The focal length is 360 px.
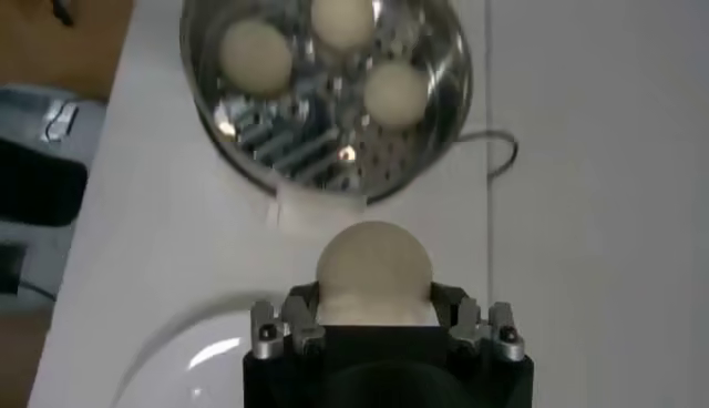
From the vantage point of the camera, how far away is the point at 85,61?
1.197 metres

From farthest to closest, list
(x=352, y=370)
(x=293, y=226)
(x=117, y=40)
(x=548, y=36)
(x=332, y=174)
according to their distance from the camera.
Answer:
1. (x=117, y=40)
2. (x=548, y=36)
3. (x=293, y=226)
4. (x=332, y=174)
5. (x=352, y=370)

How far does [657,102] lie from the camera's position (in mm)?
761

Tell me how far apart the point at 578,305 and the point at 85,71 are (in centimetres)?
153.0

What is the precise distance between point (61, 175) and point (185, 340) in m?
0.721

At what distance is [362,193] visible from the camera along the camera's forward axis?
337 millimetres

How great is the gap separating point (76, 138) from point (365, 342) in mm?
1143

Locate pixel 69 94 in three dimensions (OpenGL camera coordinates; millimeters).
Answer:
(-788, 301, -978)

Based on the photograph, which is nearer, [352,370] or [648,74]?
[352,370]

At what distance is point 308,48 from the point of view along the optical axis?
0.428 meters

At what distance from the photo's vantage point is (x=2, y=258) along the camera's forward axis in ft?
2.823

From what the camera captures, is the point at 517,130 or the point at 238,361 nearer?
the point at 238,361

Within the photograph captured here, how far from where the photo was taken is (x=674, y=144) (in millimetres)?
747

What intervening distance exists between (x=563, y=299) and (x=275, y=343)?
60.2 cm

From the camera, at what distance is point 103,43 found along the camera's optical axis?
4.013ft

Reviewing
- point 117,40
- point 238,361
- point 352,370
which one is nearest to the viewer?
point 352,370

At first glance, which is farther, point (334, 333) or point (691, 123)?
point (691, 123)

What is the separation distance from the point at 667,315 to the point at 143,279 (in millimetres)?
861

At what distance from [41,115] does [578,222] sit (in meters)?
1.336

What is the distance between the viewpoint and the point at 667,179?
0.722m

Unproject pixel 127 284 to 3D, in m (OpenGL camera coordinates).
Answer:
(-0.295, -0.101, -0.460)

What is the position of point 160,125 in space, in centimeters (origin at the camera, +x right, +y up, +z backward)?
(-28.1, 11.3, -51.1)

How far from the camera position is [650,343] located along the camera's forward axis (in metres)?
0.628
